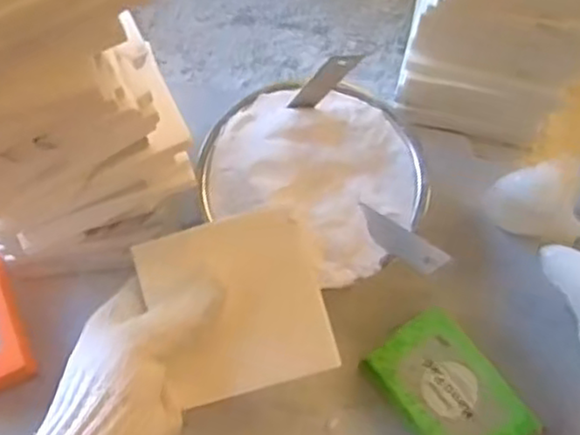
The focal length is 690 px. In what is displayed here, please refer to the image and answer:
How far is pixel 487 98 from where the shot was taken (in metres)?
0.488

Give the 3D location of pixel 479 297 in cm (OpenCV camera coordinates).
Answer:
(12.8, 5.6, 48.1)

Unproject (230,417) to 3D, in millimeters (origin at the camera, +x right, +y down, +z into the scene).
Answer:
(-39, 128, 434)

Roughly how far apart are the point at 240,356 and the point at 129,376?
0.238ft

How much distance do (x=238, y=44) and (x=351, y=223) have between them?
0.663 ft

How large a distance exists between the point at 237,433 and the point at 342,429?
67 mm

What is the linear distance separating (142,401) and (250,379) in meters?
0.067

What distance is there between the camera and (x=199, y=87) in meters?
0.551

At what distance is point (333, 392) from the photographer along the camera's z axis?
445mm

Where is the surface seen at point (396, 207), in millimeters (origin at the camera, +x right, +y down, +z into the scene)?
(69, -6, 461)

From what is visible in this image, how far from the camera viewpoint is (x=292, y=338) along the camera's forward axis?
0.403 metres

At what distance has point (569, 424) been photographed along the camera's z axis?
1.439 ft

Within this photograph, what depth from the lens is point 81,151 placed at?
0.317 meters

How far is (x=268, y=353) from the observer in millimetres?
403

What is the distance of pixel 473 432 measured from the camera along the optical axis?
40.9 centimetres

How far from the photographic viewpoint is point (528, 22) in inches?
16.00

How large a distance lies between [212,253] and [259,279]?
3.2cm
